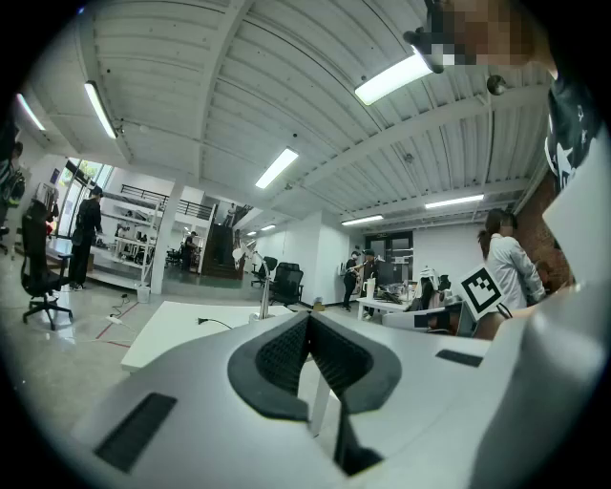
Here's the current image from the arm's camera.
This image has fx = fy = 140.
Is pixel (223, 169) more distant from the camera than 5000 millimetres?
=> no
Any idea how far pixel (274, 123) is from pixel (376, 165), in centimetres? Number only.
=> 176.1
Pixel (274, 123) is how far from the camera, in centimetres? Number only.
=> 161.6
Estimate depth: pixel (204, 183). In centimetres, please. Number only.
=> 300.3
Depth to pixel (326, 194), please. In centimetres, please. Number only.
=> 335.9
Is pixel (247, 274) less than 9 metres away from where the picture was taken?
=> yes
